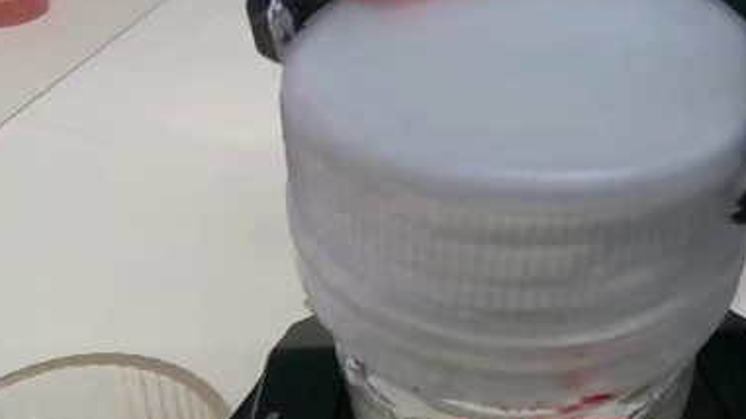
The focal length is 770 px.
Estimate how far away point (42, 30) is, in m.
0.505
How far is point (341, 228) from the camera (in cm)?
5.5
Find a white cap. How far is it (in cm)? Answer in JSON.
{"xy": [547, 253], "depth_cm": 5.0}
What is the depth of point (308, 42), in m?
0.062
